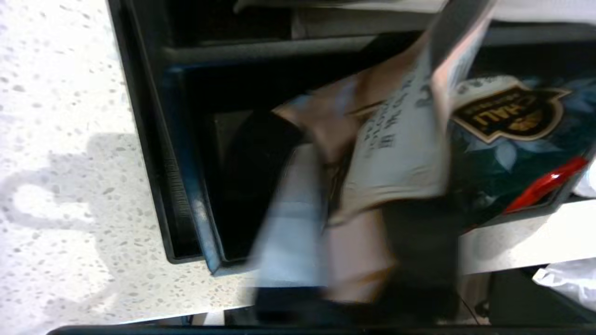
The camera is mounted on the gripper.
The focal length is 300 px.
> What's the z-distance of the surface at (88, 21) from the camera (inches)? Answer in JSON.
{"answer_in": 5.8}
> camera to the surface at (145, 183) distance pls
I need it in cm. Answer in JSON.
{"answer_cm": 18.1}
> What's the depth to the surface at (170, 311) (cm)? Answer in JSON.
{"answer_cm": 21.4}
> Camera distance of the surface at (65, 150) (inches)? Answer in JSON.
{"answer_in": 6.5}
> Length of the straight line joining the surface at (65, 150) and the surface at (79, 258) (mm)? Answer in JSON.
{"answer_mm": 70}
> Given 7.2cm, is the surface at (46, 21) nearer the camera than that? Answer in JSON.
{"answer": false}
